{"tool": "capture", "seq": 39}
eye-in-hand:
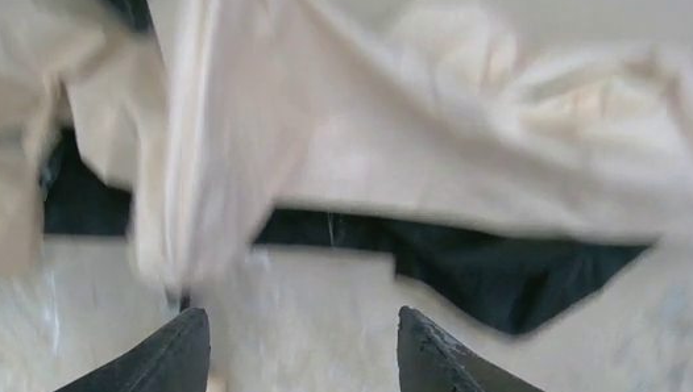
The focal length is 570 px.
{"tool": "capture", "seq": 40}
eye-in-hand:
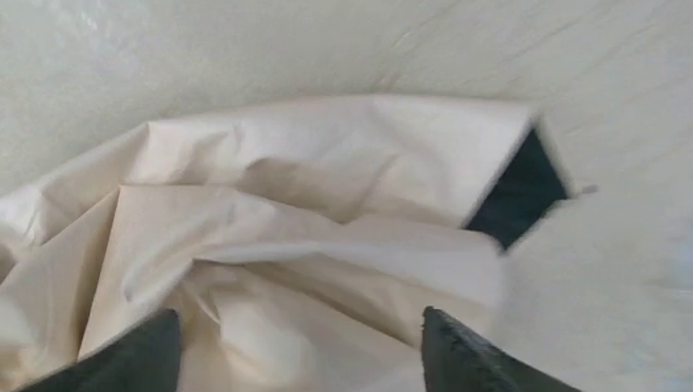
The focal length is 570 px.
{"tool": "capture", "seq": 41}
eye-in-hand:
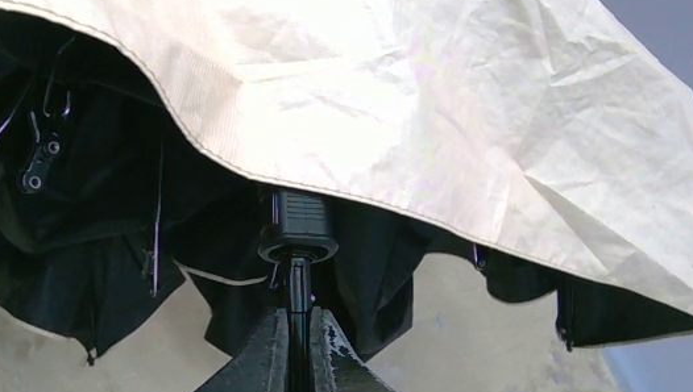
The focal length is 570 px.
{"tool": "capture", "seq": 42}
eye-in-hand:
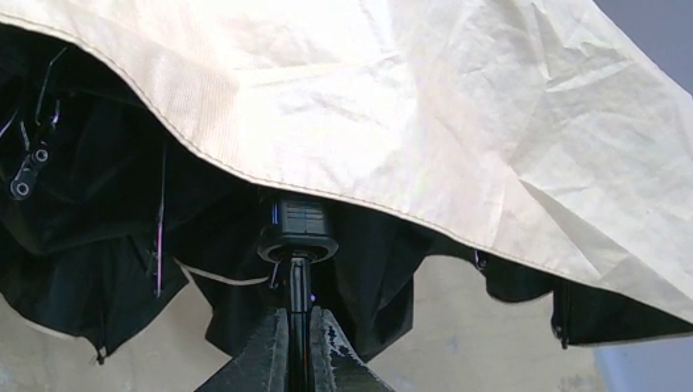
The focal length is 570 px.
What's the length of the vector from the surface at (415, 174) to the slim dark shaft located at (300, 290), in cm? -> approx. 5.4 centimetres
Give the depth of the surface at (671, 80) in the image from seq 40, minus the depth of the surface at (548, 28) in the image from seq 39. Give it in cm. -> -16.0 centimetres
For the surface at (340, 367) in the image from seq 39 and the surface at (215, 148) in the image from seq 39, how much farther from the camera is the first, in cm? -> approx. 13.3 centimetres
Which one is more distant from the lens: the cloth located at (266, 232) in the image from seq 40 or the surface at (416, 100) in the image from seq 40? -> the surface at (416, 100) in the image from seq 40
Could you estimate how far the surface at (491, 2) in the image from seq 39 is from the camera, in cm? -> approx. 41.1 centimetres
